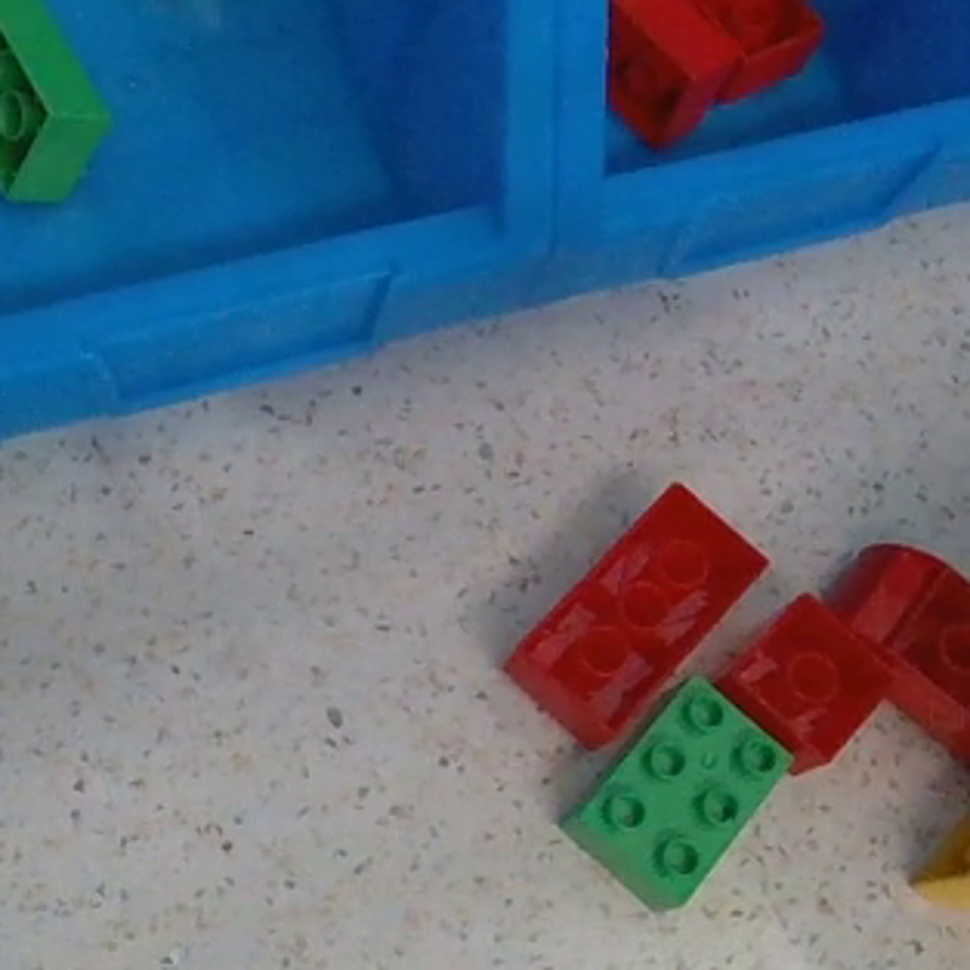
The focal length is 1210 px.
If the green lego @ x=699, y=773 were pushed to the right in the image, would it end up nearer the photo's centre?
no
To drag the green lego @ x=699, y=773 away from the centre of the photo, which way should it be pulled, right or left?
right
